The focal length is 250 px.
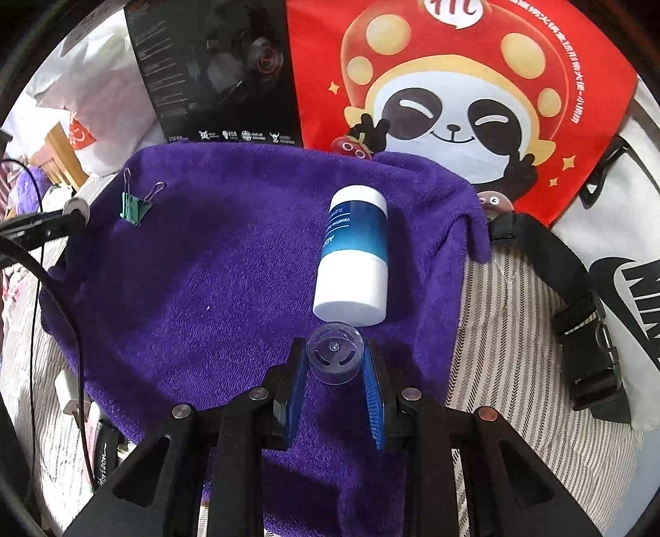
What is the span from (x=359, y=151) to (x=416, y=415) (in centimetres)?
17.2

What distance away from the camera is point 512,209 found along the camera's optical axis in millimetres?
157

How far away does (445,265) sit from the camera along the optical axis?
0.411 ft

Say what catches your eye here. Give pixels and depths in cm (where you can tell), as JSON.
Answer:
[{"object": "towel", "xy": [206, 268], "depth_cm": 15.7}, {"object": "small clear plastic cap", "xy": [335, 353]}, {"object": "blue-and-white bottle", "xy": [355, 256], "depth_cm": 11.9}, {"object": "charger", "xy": [70, 393]}, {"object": "clip", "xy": [134, 206], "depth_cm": 17.5}, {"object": "red panda bag", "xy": [454, 95], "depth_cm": 10.9}]

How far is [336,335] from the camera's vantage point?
0.376 ft

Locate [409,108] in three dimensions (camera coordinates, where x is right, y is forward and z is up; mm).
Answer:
(47, 128, 108)

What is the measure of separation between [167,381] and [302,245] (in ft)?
0.408

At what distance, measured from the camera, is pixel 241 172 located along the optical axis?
185 millimetres

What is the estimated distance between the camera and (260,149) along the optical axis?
0.170m

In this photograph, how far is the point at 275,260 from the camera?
6.22 inches

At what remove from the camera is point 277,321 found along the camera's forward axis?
14.0 centimetres

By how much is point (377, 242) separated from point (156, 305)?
0.500ft

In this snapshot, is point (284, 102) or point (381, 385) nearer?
point (381, 385)

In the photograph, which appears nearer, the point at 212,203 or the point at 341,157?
the point at 341,157

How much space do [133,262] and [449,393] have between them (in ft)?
0.823

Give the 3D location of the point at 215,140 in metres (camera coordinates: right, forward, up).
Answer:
(-0.134, 0.230, 0.156)

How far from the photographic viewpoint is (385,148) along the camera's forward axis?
6.25 inches
